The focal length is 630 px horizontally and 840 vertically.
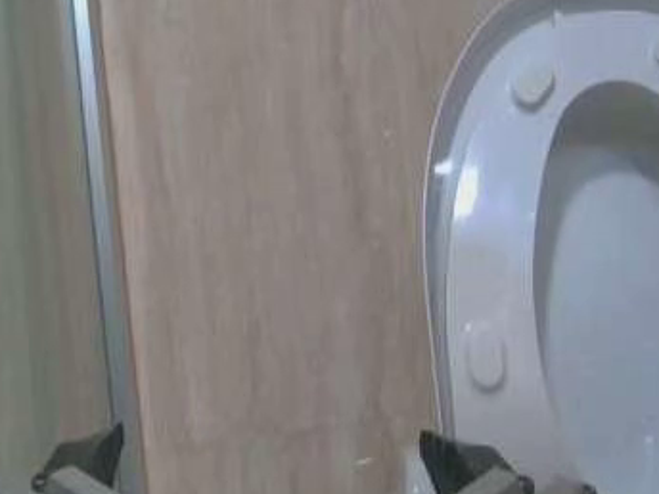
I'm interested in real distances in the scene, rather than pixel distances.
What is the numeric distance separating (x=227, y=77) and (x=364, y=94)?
19.7 cm

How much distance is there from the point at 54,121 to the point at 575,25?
598 millimetres

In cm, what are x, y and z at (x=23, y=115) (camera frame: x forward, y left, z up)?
(64.8, 34.0, 10.9)

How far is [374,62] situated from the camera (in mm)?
891

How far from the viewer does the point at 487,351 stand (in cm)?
55.7

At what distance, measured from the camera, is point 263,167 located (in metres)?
0.878

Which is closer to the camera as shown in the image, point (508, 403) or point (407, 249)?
point (508, 403)

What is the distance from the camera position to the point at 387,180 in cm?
88.3

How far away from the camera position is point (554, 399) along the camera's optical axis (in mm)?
625

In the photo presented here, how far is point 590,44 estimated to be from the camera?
66.2 centimetres

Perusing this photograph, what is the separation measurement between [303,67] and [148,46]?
0.227 meters

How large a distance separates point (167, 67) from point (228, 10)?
0.355 ft

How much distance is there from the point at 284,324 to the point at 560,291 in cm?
36.6

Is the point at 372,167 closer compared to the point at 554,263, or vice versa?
the point at 554,263

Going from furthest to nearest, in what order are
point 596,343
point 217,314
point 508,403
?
point 217,314
point 596,343
point 508,403

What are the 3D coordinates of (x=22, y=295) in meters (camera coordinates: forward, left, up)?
(0.604, 0.320, -0.038)

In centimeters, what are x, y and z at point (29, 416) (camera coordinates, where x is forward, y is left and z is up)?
(60.7, 31.3, -13.2)

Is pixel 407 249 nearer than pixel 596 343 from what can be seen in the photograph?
No

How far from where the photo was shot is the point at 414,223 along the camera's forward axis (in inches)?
34.74

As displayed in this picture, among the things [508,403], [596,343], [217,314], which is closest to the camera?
[508,403]

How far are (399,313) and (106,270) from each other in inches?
15.85

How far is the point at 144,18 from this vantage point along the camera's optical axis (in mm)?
883

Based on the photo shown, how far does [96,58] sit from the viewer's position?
0.852 metres
